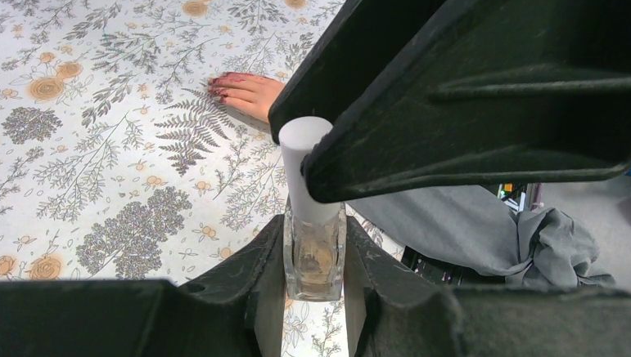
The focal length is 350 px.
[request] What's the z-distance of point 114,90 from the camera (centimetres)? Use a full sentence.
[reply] From the viewpoint of this photo, point 114,90 is 48.6 cm away.
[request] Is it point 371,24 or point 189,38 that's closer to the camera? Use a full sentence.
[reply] Checking point 371,24 against point 189,38, the one with less depth is point 371,24.
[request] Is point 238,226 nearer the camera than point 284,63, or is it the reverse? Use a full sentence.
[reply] Of point 284,63 and point 238,226, the one nearer the lens is point 238,226.
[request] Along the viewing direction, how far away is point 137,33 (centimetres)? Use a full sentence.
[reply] Point 137,33 is at a depth of 54.4 cm.
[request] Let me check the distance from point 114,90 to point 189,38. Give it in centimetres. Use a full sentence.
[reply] The direct distance between point 114,90 and point 189,38 works out to 14.6 cm.
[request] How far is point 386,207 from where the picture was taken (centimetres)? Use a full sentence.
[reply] Point 386,207 sits 45.8 cm from the camera.
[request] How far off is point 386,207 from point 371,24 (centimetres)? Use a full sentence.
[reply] Between point 371,24 and point 386,207, the distance is 37.6 cm.
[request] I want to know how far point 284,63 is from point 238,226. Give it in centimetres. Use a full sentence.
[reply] Point 284,63 and point 238,226 sit about 28.9 cm from each other.
